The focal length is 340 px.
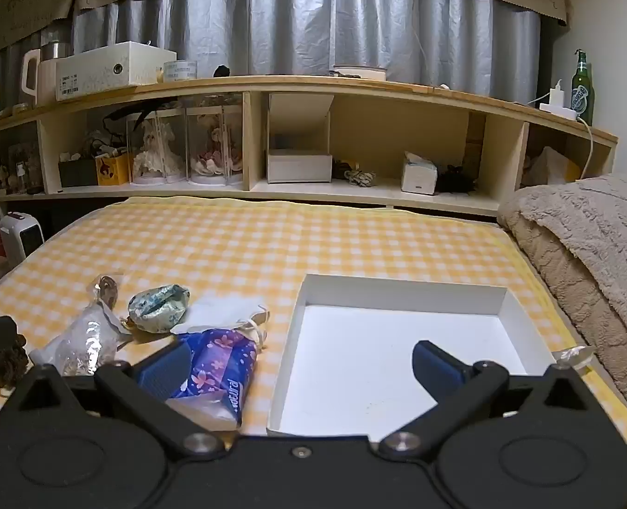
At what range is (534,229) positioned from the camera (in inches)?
24.51

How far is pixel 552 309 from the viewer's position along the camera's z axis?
502mm

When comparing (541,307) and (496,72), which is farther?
(496,72)

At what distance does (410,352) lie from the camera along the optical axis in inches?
16.51

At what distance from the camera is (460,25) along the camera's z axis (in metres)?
0.856

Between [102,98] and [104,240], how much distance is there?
1.398 ft

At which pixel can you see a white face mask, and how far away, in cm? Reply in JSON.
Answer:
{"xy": [223, 314], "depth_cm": 45.8}

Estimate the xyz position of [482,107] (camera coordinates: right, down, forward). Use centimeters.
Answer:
(40.7, -35.3, 70.3)

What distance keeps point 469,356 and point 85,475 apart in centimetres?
45.1

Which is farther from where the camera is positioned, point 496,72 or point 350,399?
point 496,72

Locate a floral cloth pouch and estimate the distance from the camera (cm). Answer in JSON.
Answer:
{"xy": [158, 303], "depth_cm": 42.0}

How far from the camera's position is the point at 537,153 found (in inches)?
36.71

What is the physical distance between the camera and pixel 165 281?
0.531 metres

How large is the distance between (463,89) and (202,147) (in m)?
0.842

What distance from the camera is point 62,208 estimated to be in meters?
0.903

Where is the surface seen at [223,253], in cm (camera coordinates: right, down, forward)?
(-16.5, -0.2, 61.9)

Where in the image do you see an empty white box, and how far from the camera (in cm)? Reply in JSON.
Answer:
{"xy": [395, 354], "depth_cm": 41.6}

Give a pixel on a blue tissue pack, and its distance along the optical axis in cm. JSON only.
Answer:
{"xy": [218, 365], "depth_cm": 33.2}

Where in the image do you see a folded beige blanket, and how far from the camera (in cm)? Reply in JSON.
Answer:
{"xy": [598, 252], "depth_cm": 43.4}

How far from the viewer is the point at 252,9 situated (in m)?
0.889

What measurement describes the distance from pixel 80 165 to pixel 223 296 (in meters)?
0.783

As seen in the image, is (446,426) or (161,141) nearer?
(446,426)
